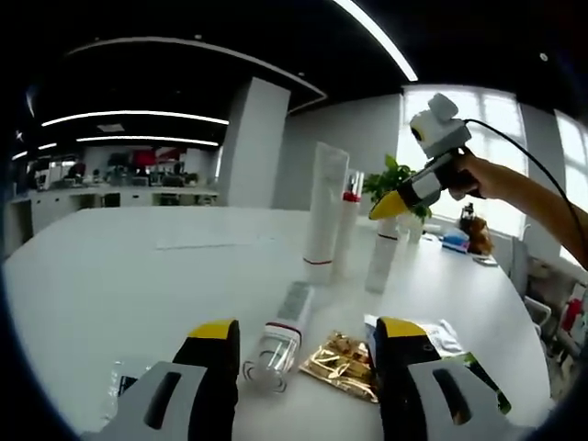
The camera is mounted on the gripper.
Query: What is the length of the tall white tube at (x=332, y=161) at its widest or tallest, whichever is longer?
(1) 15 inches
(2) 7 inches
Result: (2) 7 inches
